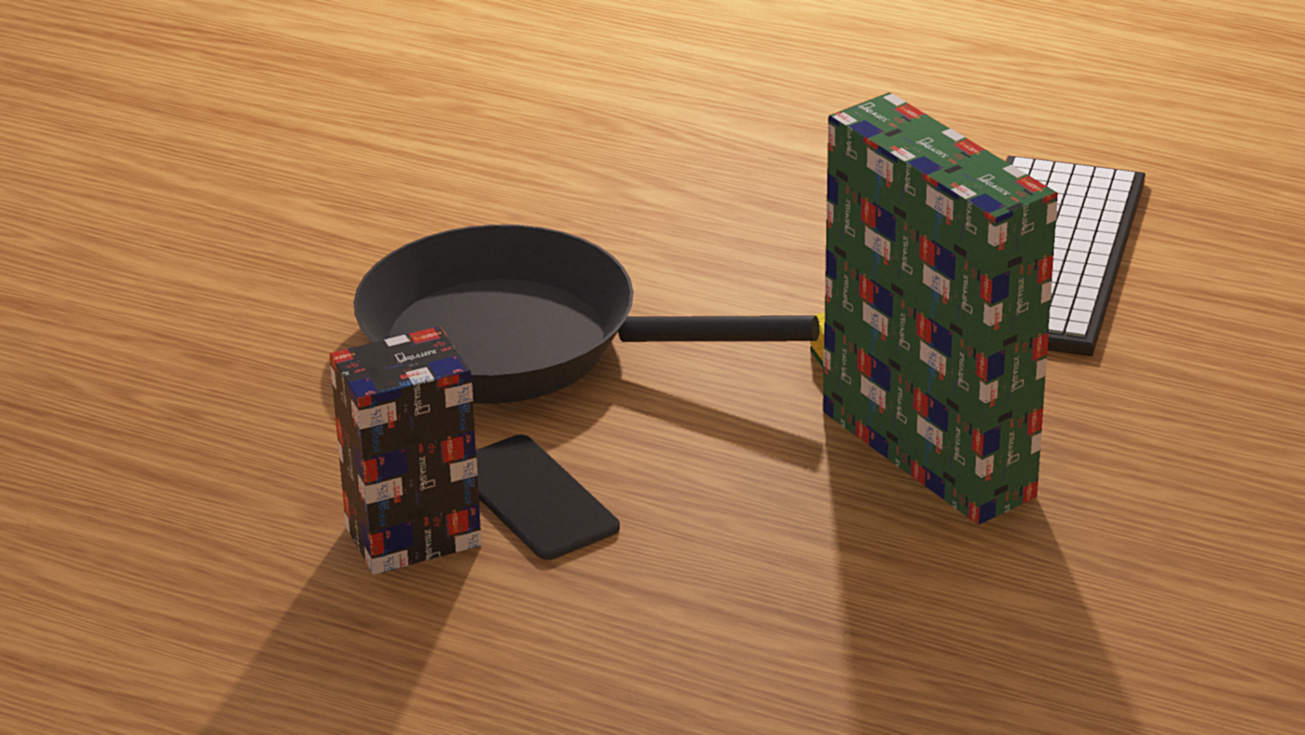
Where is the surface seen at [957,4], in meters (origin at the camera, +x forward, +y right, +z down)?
(3.059, 0.317, -0.377)

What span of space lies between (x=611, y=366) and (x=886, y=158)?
0.375m

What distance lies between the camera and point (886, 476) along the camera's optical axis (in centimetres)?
237.4

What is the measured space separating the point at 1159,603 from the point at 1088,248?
0.484 m

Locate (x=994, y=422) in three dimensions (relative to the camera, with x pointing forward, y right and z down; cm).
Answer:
(226.9, 26.3, 4.3)

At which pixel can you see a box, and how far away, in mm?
(937, 304), 2259 mm

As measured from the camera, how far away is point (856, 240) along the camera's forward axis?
2320mm

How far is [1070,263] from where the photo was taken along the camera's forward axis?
8.544 ft

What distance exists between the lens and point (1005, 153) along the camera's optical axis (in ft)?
9.190

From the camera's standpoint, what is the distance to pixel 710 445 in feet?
7.918

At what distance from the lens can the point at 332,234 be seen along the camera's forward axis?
8.856 feet

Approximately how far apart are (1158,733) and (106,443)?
89.6cm

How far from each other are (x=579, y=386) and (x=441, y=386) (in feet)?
0.964

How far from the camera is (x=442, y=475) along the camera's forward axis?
7.395 feet

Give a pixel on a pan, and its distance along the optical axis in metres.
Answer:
(531, 307), 2.584 metres

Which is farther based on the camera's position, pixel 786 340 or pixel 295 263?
pixel 295 263

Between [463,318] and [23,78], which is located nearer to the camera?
[463,318]

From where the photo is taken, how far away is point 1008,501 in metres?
2.325
